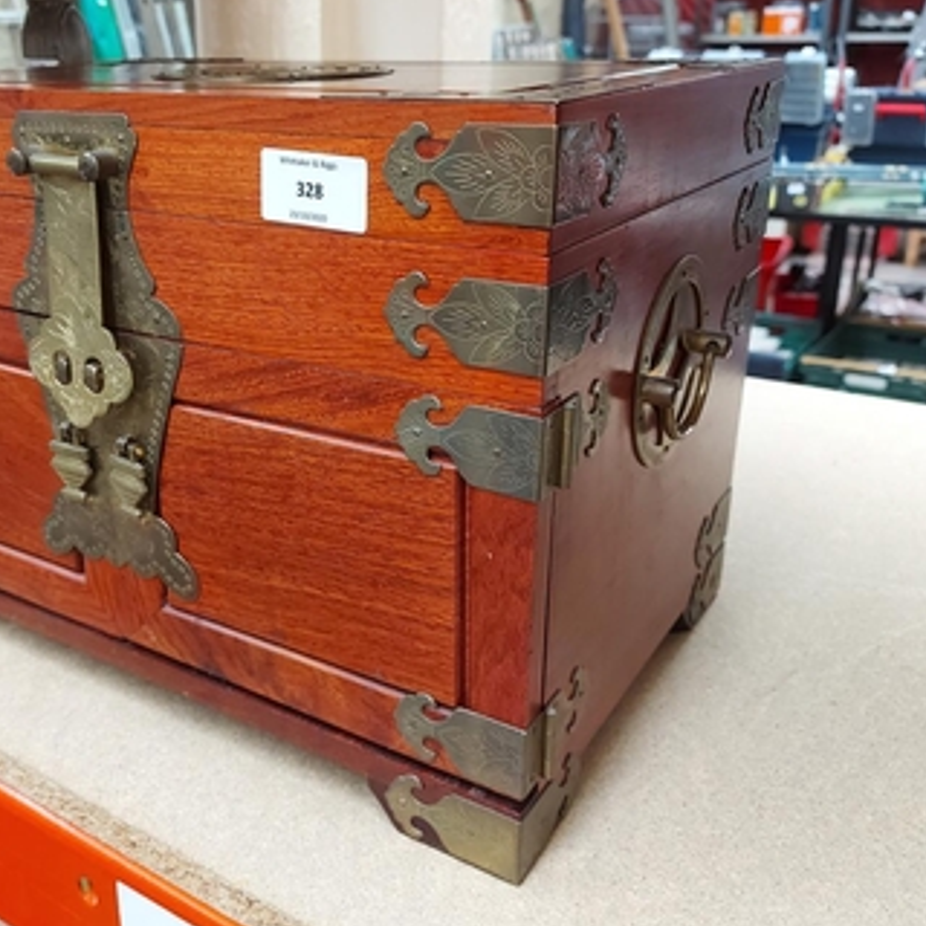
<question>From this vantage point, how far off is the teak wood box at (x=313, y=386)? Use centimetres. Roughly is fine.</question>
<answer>59 centimetres.</answer>
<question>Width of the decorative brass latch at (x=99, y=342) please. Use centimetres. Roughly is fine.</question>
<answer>6 centimetres.</answer>
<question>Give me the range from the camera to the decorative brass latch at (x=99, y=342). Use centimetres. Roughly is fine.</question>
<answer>63 centimetres.</answer>
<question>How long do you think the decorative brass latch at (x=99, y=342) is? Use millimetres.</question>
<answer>186 millimetres.</answer>
